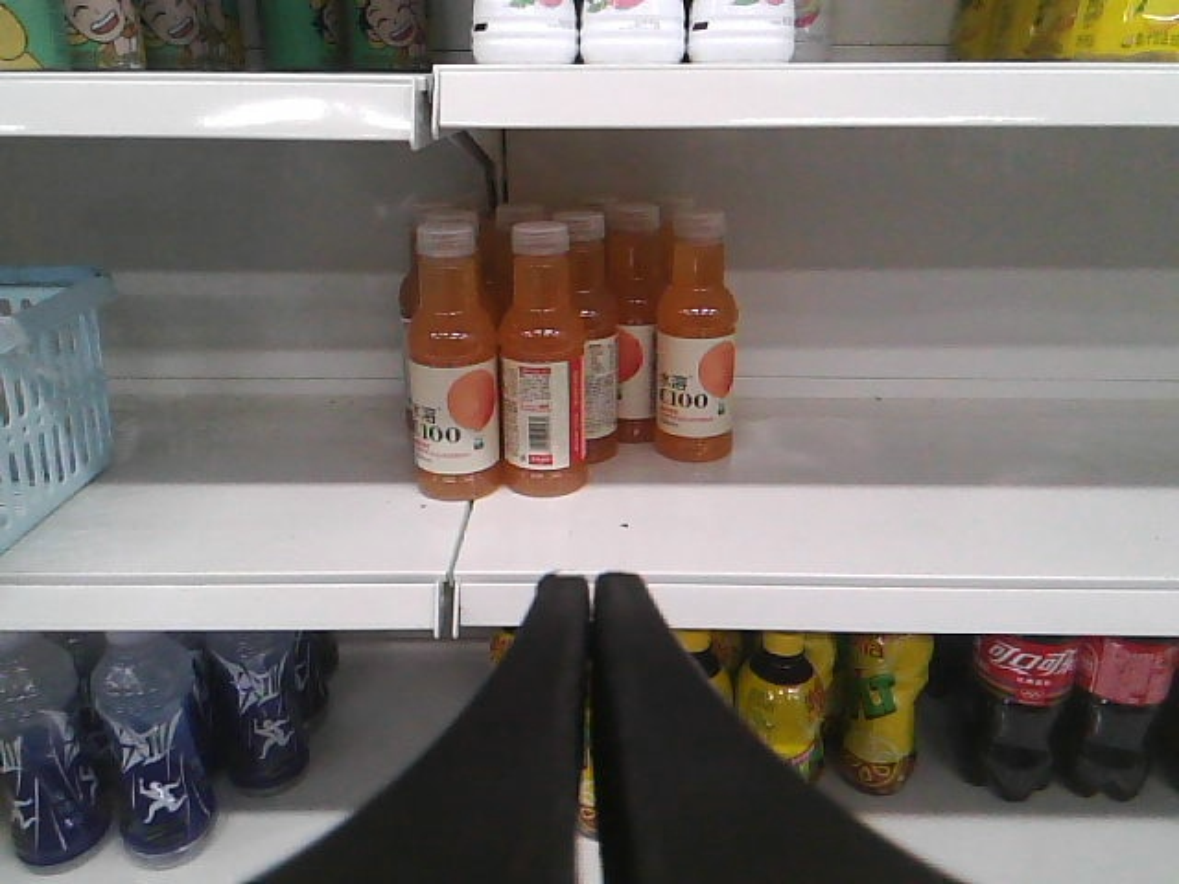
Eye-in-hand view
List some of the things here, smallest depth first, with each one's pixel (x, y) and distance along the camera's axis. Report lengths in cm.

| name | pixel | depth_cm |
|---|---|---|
| orange juice bottle | [452, 337] | 63.2 |
| orange juice bottle | [542, 336] | 63.8 |
| light blue plastic basket | [56, 428] | 63.9 |
| orange juice bottle | [500, 255] | 67.0 |
| yellow bottle | [780, 695] | 67.5 |
| orange juice bottle | [597, 306] | 69.0 |
| orange juice bottle | [697, 314] | 70.0 |
| dark blue bottle | [59, 813] | 71.1 |
| orange juice bottle | [632, 244] | 73.0 |
| dark cola bottle | [1122, 684] | 74.2 |
| dark cola bottle | [1021, 686] | 74.7 |
| yellow bottle | [887, 674] | 75.0 |

